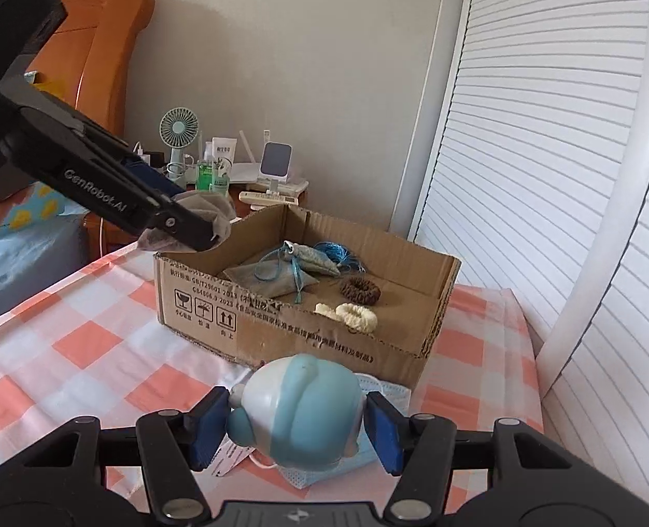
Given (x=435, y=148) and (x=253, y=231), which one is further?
(x=435, y=148)

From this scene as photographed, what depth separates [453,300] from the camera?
1.661 ft

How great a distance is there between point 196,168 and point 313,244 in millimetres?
535

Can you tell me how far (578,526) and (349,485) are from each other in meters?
0.228

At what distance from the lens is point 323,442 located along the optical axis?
4.27 inches

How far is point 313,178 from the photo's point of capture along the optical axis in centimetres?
111.9

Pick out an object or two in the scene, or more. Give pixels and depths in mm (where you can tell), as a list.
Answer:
- rounded blue-and-white soft toy (298, 411): 112 mm
- light blue face mask (368, 455)
- brown scrunchie (360, 290): 439 mm
- cream scrunchie (357, 315)
- open brown cardboard box (228, 315): 314 mm
- orange-and-white checked tablecloth (67, 346): 303 mm

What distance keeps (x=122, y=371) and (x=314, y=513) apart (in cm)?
30.4

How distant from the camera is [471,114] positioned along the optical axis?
825 mm

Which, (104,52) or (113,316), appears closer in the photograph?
(113,316)

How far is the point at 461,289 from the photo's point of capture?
0.552 m

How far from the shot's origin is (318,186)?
1.131 meters

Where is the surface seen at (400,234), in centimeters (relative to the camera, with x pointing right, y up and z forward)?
(23.7, 9.1, 118.5)

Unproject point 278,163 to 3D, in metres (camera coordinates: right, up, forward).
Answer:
(-0.103, 0.230, 0.859)

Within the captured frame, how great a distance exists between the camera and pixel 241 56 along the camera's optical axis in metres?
0.943

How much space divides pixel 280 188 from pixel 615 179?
0.737m

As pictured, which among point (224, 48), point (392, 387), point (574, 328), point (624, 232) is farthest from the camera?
point (224, 48)

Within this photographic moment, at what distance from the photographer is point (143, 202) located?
0.518 ft
